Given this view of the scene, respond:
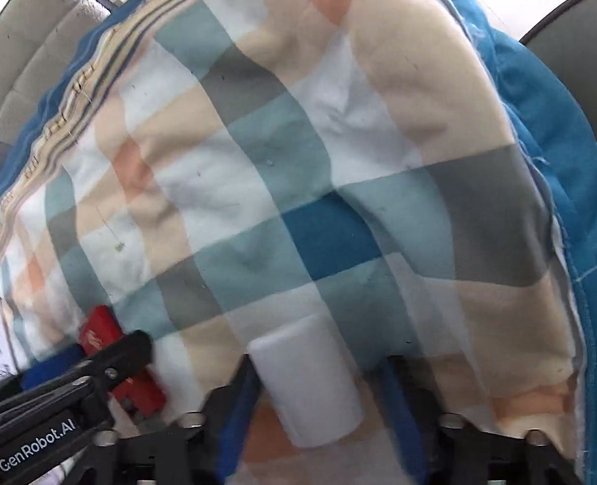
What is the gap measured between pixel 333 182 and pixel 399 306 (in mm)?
46

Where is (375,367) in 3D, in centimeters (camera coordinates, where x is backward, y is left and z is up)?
(-9.9, -2.7, -4.4)

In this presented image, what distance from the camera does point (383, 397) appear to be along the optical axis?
9.7cm

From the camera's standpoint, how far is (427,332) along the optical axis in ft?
0.30

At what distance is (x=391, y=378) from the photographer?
0.09 metres

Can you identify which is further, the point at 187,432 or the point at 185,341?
the point at 185,341

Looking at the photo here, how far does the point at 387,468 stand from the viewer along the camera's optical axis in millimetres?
94

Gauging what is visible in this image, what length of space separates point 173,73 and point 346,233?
0.10 metres

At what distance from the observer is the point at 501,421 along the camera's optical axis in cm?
8.3

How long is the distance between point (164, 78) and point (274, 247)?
8.7 cm

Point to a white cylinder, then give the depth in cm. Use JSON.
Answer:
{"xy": [308, 383], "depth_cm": 8.9}

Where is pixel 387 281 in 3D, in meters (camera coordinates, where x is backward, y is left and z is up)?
(-0.095, -0.029, -0.012)

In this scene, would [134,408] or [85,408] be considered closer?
[85,408]

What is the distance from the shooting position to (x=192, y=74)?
10.1 cm

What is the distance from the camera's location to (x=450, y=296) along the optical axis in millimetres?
76

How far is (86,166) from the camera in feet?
0.44

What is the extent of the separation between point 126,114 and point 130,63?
26mm

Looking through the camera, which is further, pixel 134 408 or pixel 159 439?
pixel 134 408
